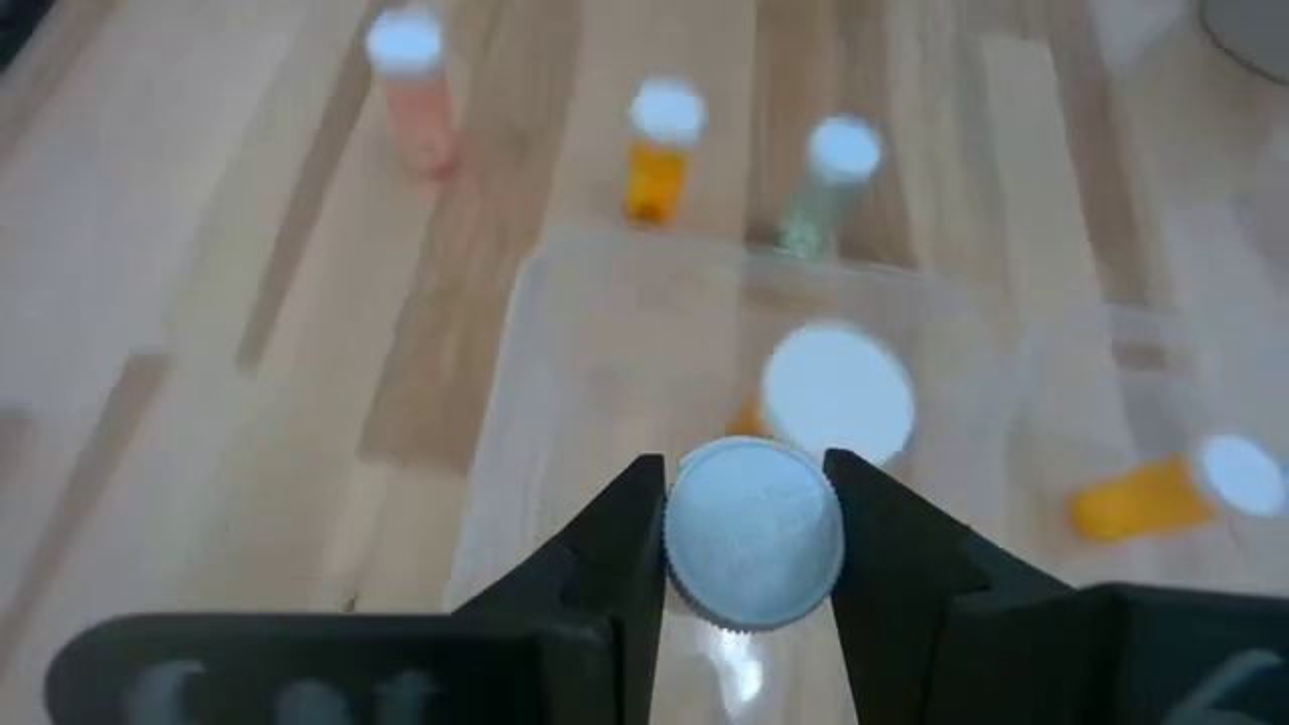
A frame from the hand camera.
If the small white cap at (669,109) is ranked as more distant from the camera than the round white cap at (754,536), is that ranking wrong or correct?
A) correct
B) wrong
A
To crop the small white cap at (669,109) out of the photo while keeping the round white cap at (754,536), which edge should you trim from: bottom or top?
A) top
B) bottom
A
